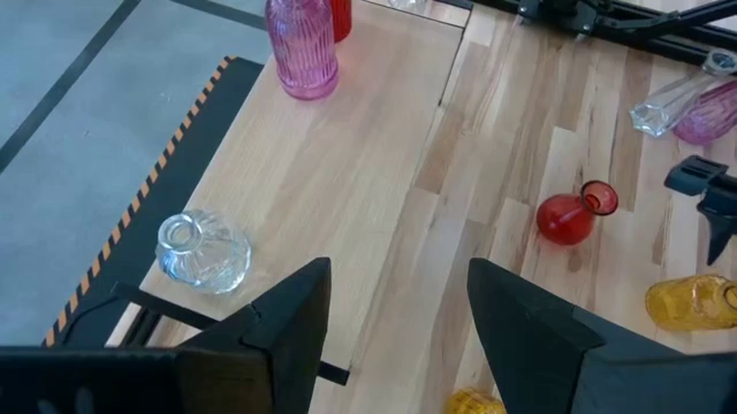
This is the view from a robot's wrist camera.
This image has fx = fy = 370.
1. Looking from the camera, where would a wedge on the ribbed red vase at x=343, y=22 stop it from drifting sideways into the round red vase at x=569, y=212, left or right?
right
2. Suppose you tipped the photo onto its side so its top edge faced right. Which of the round red vase at x=569, y=212 or the ribbed red vase at x=343, y=22 would sit nearer the right edge?
the ribbed red vase
3. Counting items across the picture from one side, which side, right or left, should you count from for the round red vase at x=569, y=212 to be counted after the ribbed red vase at x=343, y=22?
left
